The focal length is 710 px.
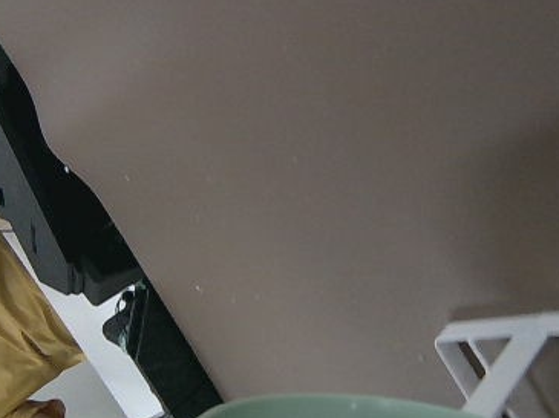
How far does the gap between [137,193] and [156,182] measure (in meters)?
0.040

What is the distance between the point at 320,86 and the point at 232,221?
157 mm

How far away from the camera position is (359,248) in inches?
16.13

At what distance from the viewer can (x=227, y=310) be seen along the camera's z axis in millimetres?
567

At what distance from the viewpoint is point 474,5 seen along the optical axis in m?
0.276

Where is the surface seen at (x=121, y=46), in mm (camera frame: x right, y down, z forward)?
(-101, -104, 462)

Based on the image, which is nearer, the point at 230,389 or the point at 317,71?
the point at 317,71

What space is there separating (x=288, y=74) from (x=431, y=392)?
21.6 cm

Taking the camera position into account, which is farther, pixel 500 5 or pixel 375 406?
pixel 500 5

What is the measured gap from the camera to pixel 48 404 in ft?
4.376

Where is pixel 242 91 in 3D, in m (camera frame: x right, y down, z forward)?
(-0.021, -0.066, 0.402)

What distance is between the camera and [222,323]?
58.8 centimetres

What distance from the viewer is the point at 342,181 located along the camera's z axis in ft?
1.271

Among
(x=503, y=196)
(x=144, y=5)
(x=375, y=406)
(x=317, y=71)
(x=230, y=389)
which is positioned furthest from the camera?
(x=230, y=389)

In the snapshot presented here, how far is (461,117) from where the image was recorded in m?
0.309

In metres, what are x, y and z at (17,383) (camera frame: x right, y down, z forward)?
(-0.517, 0.346, 1.417)

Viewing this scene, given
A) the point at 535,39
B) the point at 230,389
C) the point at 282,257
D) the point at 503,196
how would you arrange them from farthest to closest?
1. the point at 230,389
2. the point at 282,257
3. the point at 503,196
4. the point at 535,39

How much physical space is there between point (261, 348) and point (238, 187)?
16.3 centimetres

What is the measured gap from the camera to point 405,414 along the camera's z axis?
0.175 metres

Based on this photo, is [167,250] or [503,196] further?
[167,250]

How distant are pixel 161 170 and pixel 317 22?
0.217m

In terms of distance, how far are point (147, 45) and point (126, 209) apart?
0.613 ft

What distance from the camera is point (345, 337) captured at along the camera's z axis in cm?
47.1
